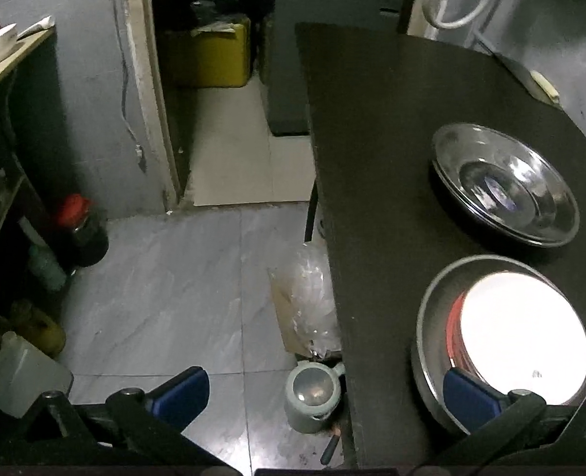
Estimate how far from the lens the white plate at <524, 333> is. [m] -> 0.16 meters
Looking at this photo, what's the depth of the steel bowl at <424, 338>? [m] -> 0.18 meters
Range to the black table at <371, 143>? [m] -> 0.36 meters
What's the depth of the stacked steel plates at <507, 185> in this frame? [m] -> 0.33 meters
What's the distance between the steel bowl at <424, 338> and the stacked steel plates at <507, 185>? [m] -> 0.24 meters
Which lies at a shorter distance from the camera: the spot at <559, 361> or the spot at <181, 392>? -> the spot at <181, 392>
Which is further off, the spot at <127, 214> or the spot at <376, 281>? -> the spot at <127, 214>
Give the depth of the spot at <304, 175> relative to the camera. [m] -> 1.43 meters
